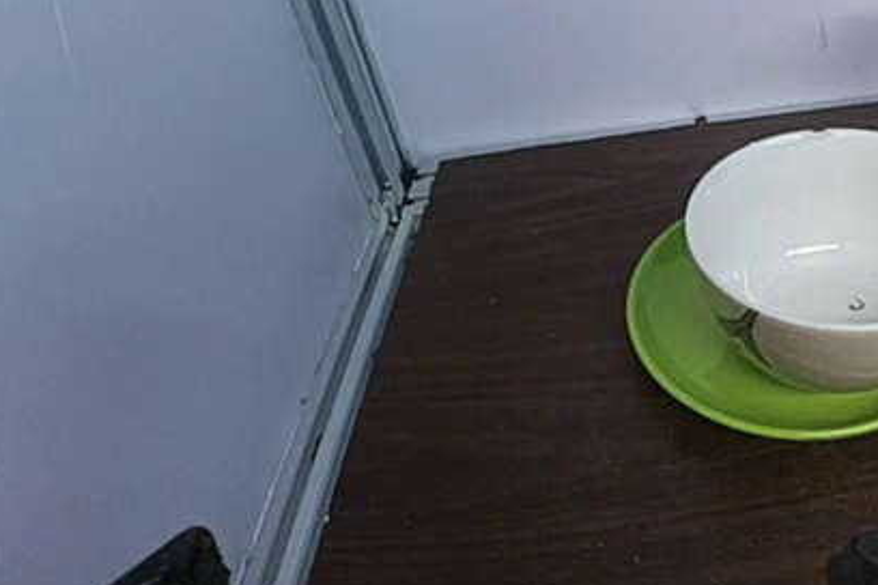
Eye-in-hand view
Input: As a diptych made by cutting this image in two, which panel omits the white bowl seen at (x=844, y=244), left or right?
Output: Left.
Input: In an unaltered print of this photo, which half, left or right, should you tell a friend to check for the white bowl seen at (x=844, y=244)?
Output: Right.
